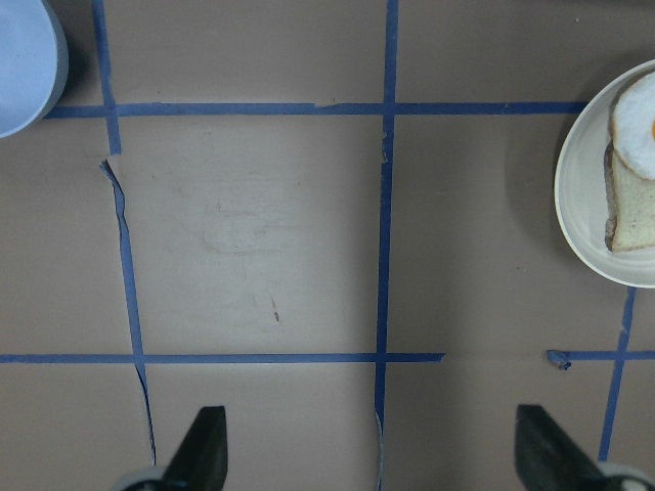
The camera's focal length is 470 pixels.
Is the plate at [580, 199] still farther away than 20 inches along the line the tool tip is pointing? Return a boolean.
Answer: False
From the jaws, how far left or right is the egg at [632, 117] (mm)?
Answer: Right: 232 millimeters.
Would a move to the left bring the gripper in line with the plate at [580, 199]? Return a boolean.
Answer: False
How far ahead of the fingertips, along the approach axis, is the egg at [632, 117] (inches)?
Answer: 9.6 inches.
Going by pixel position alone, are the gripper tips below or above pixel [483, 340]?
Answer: Below.
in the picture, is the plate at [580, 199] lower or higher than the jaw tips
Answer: Higher.
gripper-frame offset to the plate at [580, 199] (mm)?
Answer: Right: 208 millimeters; up: 70 millimeters; forward: 272 millimeters.
